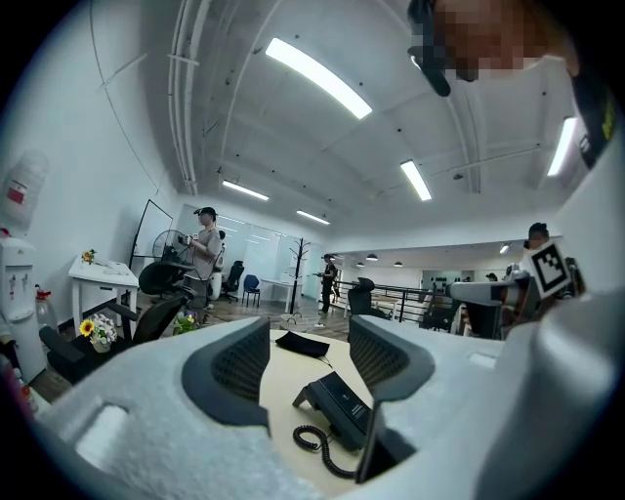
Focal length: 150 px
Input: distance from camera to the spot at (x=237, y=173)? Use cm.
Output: 361.7
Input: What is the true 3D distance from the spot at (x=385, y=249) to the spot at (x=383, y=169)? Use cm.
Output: 231.3
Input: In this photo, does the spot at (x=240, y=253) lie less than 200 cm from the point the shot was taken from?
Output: No.
